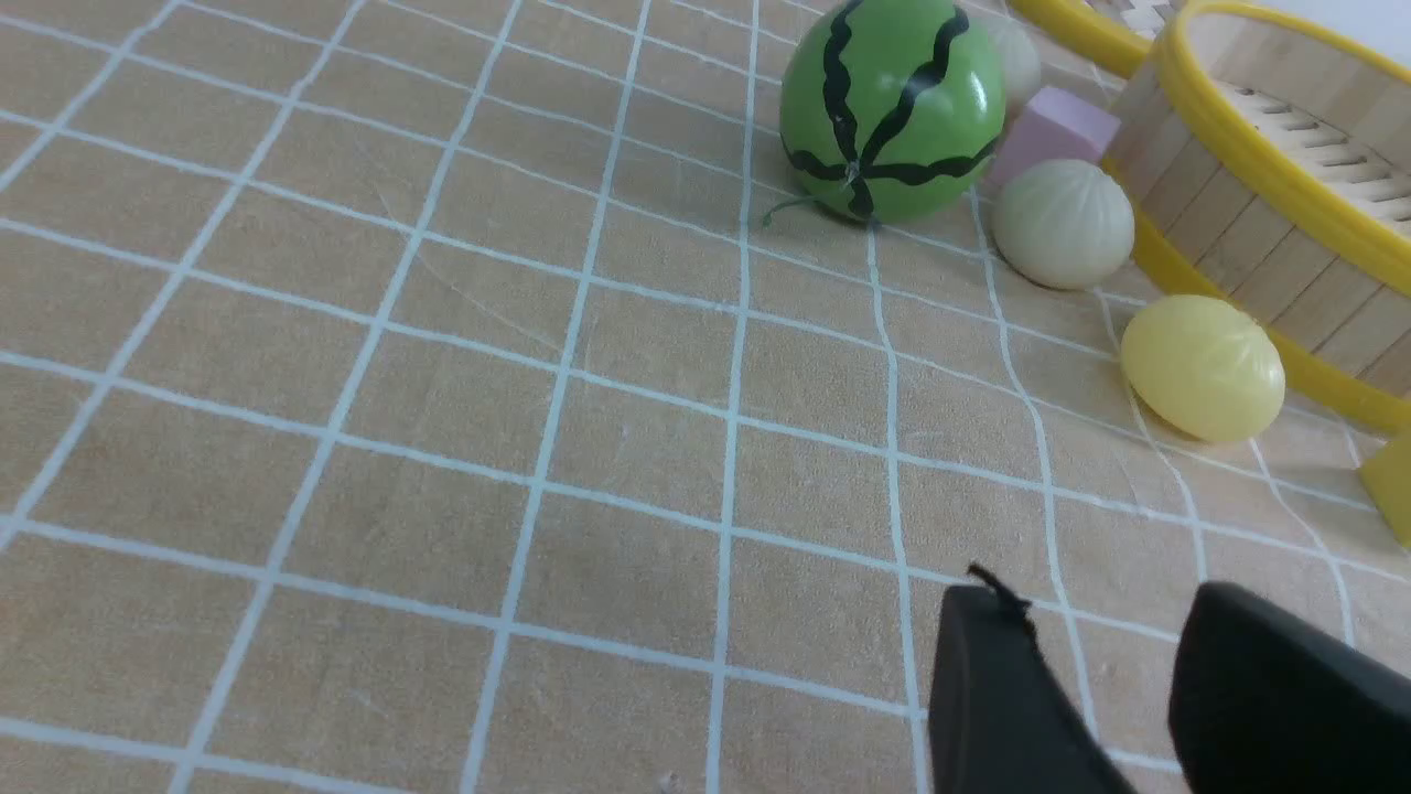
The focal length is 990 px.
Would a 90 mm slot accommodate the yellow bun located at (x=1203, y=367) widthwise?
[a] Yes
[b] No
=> [a] Yes
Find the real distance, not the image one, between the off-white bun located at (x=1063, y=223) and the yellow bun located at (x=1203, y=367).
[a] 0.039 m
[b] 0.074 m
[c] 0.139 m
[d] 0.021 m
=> [b] 0.074 m
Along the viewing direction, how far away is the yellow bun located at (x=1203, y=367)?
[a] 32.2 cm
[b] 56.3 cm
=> [a] 32.2 cm
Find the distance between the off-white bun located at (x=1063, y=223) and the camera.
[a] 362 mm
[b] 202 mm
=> [a] 362 mm
